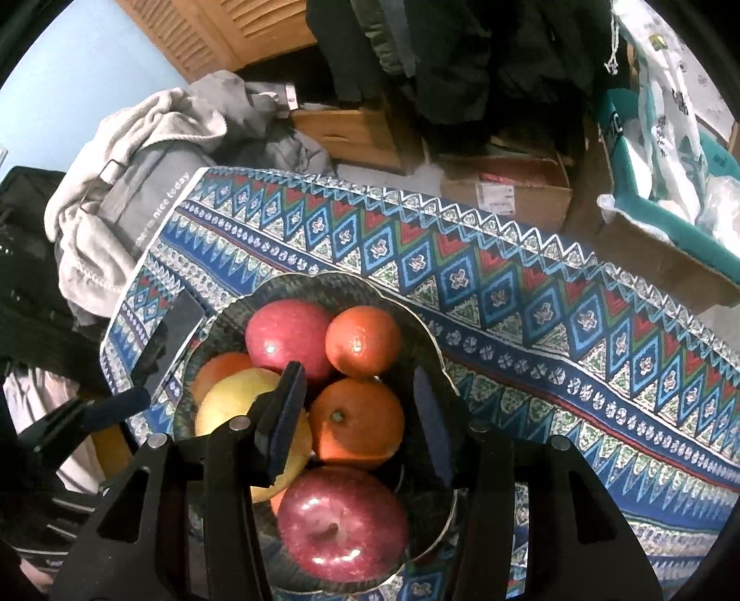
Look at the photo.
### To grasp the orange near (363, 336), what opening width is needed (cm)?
About 4.6 centimeters, judging by the image.

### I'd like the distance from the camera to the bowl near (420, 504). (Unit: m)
That's 0.145 meters.

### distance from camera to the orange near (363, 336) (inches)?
Somewhere near 6.6 inches.

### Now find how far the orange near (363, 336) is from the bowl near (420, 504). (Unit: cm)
My estimate is 11.7 centimeters.

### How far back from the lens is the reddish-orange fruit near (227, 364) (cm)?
About 20.4 centimeters from the camera.

